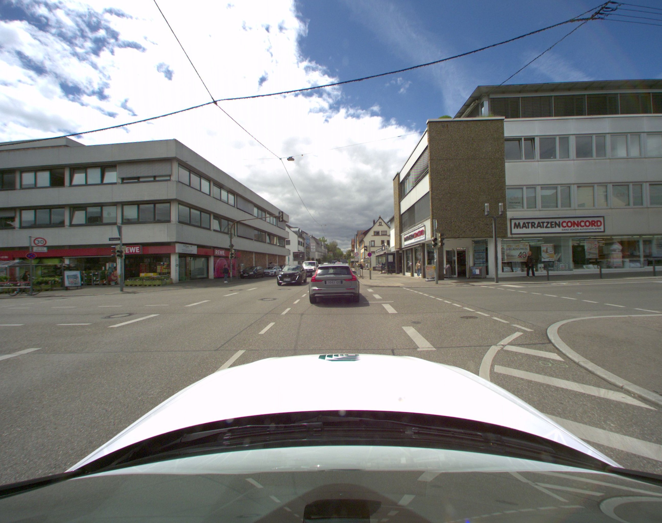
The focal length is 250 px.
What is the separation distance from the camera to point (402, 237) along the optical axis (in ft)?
84.7

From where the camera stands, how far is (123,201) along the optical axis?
851 inches

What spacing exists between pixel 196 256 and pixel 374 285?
18261 millimetres

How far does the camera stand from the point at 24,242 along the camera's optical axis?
22529 mm

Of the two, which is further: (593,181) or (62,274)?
(62,274)

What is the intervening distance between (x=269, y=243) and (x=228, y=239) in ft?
46.9

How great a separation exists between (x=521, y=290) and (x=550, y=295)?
4.66 feet

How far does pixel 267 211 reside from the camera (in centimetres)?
4327

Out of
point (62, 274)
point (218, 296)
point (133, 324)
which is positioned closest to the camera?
point (133, 324)

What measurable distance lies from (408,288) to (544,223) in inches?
449

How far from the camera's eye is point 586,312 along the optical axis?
20.4 feet

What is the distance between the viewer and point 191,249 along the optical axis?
23.1 m

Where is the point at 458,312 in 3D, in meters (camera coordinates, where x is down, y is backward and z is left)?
(1.41, -6.77, -3.37)

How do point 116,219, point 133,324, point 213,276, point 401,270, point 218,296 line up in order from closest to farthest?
point 133,324 < point 218,296 < point 116,219 < point 213,276 < point 401,270

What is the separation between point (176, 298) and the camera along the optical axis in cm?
1173

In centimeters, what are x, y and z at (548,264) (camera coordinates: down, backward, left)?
(32, -1791, -1543)

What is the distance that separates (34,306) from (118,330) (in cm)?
899

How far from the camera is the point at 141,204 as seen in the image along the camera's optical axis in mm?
22040

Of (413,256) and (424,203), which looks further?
(413,256)

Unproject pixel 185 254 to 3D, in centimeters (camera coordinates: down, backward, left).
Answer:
(-54, -2311, 1399)

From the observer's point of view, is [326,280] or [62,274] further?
[62,274]

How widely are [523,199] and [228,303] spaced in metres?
19.4

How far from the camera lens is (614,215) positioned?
54.6ft
